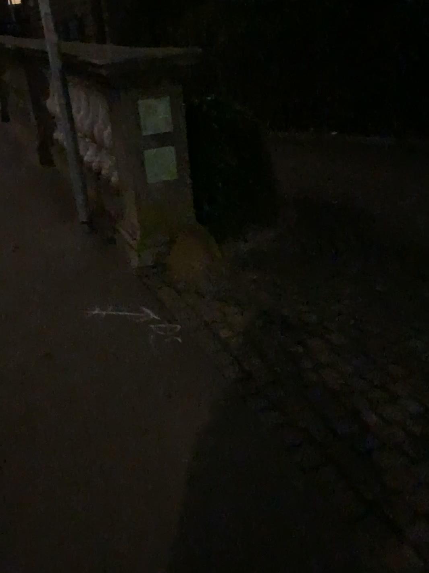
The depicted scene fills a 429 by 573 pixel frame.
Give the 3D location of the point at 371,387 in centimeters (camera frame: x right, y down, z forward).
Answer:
(57, 37, 237)

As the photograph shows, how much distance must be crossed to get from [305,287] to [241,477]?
155 cm

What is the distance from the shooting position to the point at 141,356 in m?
2.62

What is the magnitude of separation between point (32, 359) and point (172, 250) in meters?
1.06

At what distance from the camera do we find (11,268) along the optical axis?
363cm

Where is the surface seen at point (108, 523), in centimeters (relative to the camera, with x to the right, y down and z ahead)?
(-30, 67, 180)

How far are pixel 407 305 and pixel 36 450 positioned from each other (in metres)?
1.89

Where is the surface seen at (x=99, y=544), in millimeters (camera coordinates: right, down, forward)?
(-311, 698, 1726)

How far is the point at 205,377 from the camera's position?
2455 millimetres

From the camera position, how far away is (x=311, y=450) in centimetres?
203

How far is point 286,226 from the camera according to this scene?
452 cm

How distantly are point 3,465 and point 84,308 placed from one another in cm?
112

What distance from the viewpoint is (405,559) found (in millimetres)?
1622

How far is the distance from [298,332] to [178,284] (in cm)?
76

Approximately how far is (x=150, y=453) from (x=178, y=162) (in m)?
1.79

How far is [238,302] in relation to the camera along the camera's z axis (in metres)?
3.08

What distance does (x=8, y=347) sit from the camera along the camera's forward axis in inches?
110

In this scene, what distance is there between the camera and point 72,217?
437 cm
